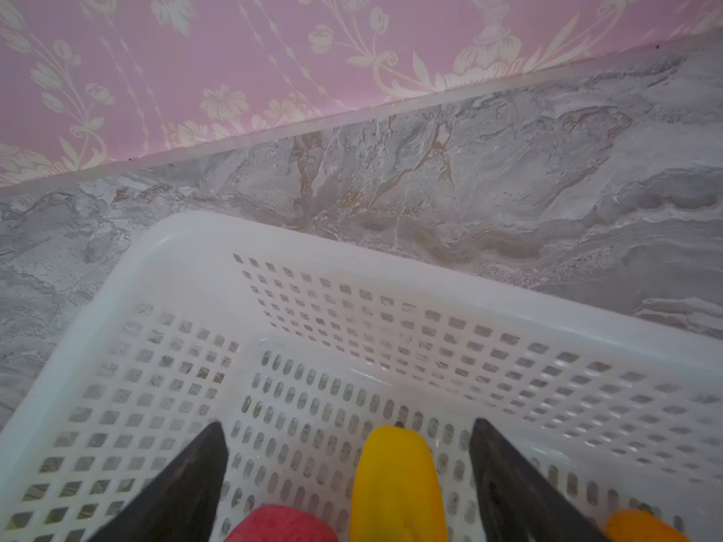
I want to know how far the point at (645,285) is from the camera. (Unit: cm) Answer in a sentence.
The estimated depth of the point at (645,285) from the camera is 21.6 cm.
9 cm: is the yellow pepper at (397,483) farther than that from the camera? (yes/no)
yes
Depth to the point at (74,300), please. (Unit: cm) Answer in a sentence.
The distance from the camera to the point at (74,300) is 27.7 cm.
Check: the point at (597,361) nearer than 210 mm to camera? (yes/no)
yes
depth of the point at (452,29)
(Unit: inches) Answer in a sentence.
The point at (452,29) is at a depth of 11.1 in.
